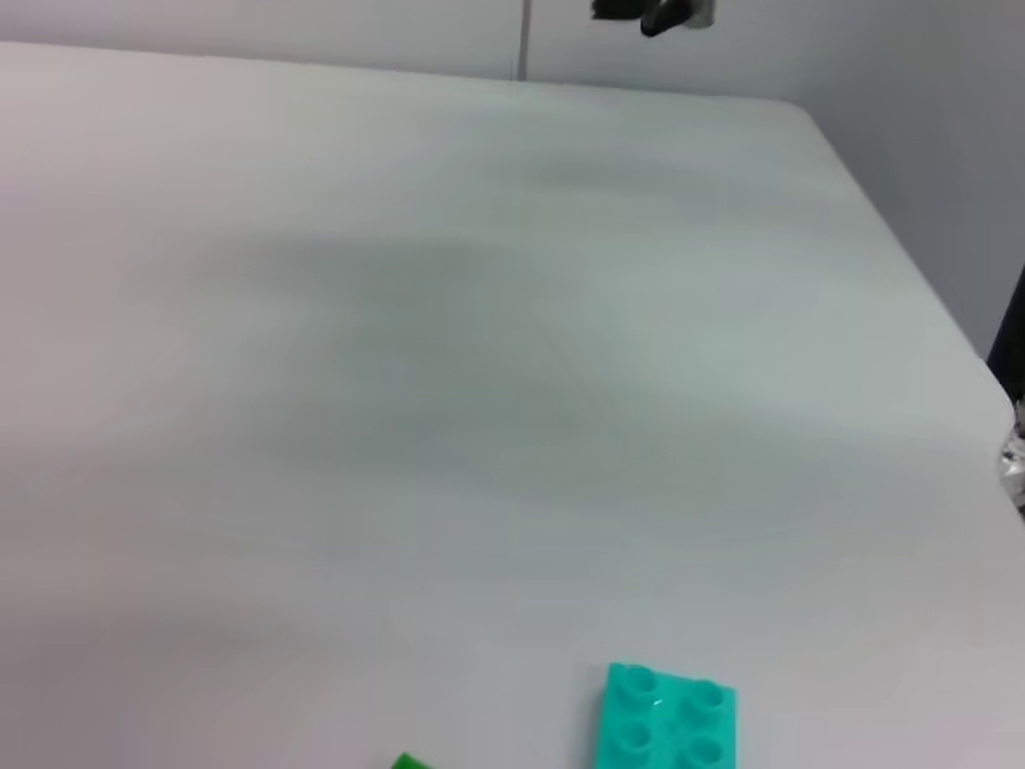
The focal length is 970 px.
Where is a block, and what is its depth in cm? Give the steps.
Pixel: (663, 721)
Endpoints: (601, 716), (735, 716)
Span in the image = 735 - 601 = 134 px
Actual span ≈ 3.2 cm
Depth = focal length × actual span / span in the image = 970 × 3.2 / 134 = 23.2 cm
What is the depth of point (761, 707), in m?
0.245
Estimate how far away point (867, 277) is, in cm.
45.6
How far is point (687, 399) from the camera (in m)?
0.360
